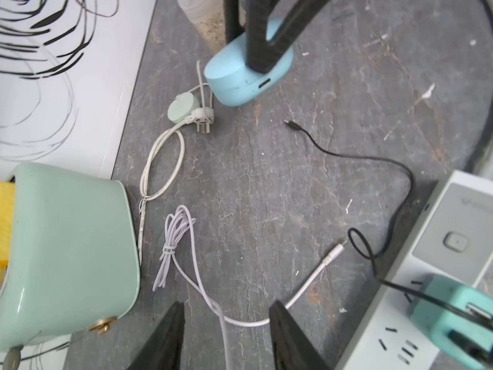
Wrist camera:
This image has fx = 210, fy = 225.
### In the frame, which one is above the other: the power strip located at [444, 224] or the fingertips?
In the frame, the power strip located at [444, 224] is above the fingertips.

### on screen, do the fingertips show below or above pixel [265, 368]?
In the photo, the fingertips are above pixel [265, 368].

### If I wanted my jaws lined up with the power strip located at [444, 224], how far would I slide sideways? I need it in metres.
Should be 0.18 metres right.

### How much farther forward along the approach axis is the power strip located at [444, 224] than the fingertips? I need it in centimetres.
7 centimetres from the fingertips.

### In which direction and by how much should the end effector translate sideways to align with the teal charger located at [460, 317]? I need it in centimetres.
Should be 14 centimetres right.

